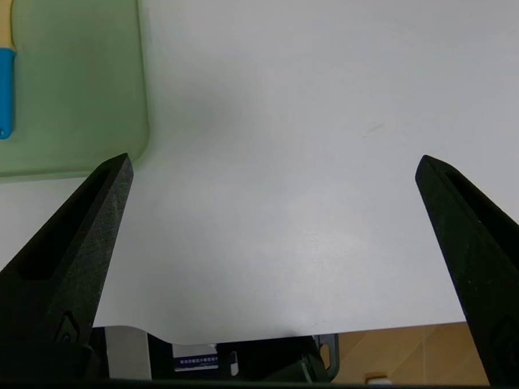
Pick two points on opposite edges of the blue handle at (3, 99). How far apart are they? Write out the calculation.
Real size ≈ 7.7 cm
Edges: (3, 139), (4, 48)
Size in pixels = √((4 - 3)² + (139 - 48)²) = 91 px
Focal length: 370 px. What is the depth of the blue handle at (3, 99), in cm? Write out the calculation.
Distance = focal length × real size / size in pixels = 370 × 7.7 / 91 = 31.3 cm
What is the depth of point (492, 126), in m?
0.346
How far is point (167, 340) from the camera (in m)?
0.352
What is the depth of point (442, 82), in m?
0.342
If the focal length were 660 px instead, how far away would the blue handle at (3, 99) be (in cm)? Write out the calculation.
Distance = focal length × real size / size in pixels = 660 × 7.7 / 91 = 55.8 cm
